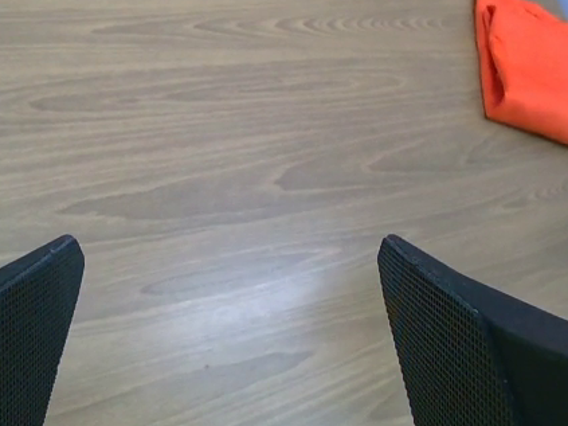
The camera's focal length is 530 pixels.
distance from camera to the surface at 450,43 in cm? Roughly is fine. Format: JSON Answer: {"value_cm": 65}
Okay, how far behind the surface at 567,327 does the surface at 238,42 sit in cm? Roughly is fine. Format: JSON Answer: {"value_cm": 43}
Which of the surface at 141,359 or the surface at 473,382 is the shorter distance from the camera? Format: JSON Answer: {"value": "surface at 473,382"}
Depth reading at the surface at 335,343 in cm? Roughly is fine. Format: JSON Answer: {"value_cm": 46}
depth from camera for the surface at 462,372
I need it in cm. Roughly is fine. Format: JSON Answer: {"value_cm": 10}
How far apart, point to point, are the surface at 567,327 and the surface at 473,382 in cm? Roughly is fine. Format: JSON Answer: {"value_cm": 2}
